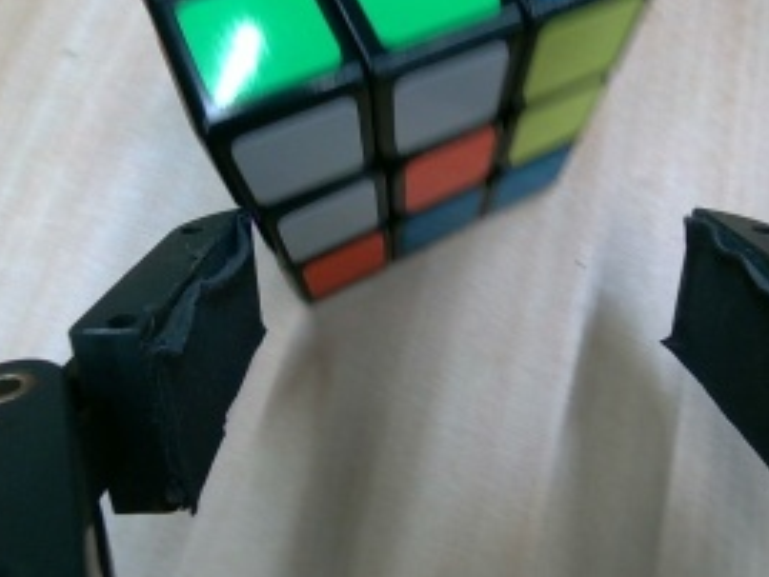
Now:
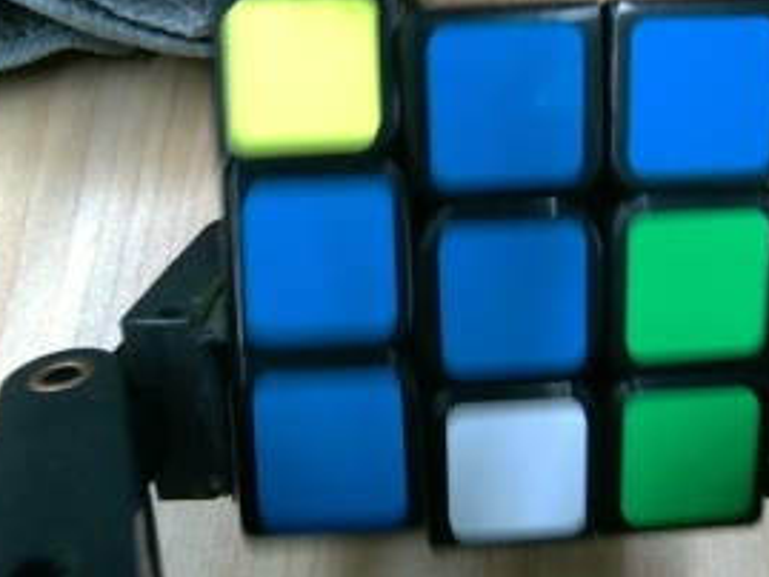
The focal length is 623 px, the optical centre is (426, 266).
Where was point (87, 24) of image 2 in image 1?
out of view
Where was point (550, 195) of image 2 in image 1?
out of view
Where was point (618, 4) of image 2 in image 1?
out of view
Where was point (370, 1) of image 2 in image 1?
out of view
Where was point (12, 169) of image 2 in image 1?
out of view
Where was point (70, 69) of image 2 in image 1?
out of view
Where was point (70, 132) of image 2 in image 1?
out of view
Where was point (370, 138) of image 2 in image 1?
out of view
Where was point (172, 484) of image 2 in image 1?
on the gripper
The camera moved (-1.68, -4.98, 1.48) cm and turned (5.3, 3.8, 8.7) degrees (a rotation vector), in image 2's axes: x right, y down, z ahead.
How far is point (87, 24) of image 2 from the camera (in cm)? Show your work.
In image 1: out of view, so can't triangulate
Depth ≈ 11.7 cm
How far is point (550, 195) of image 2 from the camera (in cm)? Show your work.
In image 1: out of view, so can't triangulate
Depth ≈ 5.4 cm
